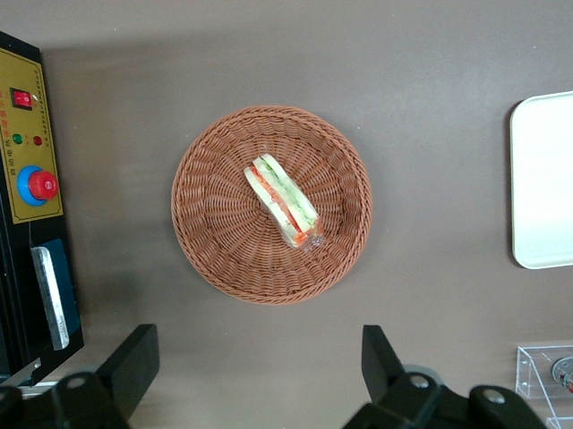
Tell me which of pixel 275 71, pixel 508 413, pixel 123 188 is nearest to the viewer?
pixel 508 413

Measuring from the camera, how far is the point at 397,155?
533 millimetres

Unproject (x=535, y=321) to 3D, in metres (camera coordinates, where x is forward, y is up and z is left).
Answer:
(0.572, -0.169, -0.409)

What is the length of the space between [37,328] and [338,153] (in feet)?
1.606

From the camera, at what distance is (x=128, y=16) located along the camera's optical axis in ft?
1.686

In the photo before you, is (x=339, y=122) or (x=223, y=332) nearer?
(x=339, y=122)

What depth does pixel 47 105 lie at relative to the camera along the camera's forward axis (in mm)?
533

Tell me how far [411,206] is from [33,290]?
1.848 feet

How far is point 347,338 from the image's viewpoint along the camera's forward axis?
59.4cm

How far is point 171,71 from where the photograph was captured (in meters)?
0.525

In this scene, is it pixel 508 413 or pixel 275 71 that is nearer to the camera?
pixel 508 413

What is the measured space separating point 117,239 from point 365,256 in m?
0.412

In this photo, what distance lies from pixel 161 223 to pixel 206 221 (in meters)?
0.080

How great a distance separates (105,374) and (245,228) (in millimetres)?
440

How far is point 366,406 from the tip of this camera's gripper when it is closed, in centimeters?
8.2

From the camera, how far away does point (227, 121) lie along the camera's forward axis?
0.484m

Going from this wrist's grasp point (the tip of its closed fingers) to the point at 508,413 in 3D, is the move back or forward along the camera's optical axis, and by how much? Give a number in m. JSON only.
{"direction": "back", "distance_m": 0.074}

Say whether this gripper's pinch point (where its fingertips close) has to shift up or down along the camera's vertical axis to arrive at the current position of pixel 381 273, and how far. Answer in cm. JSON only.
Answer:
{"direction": "down", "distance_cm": 3.7}

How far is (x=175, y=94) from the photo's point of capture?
531 millimetres

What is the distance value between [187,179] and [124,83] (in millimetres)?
184

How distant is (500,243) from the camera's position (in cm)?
55.1

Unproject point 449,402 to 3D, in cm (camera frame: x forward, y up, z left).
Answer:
(10.2, -5.4, -4.7)

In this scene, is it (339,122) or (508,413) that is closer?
(508,413)

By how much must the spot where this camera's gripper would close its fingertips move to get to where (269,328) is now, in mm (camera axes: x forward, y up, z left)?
(433, -136, 21)

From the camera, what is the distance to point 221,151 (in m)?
0.528

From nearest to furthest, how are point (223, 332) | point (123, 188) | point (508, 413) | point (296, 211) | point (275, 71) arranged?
1. point (508, 413)
2. point (296, 211)
3. point (275, 71)
4. point (123, 188)
5. point (223, 332)

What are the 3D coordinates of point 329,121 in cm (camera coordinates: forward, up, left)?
(52.8, 14.8, -6.2)
